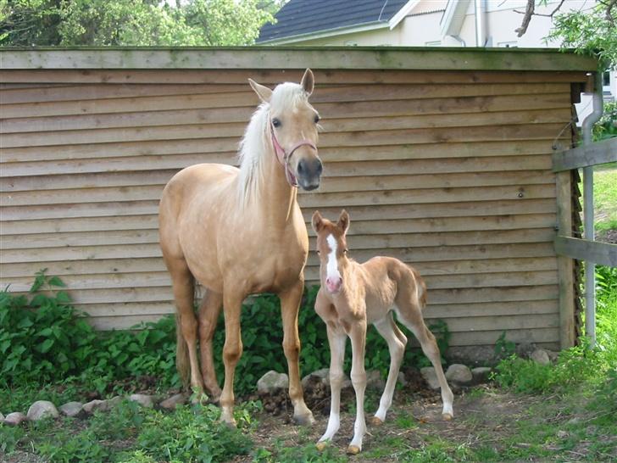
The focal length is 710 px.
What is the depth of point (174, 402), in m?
5.719
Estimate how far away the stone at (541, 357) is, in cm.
621.1
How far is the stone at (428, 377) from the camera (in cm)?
590.6
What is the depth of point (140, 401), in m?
5.633
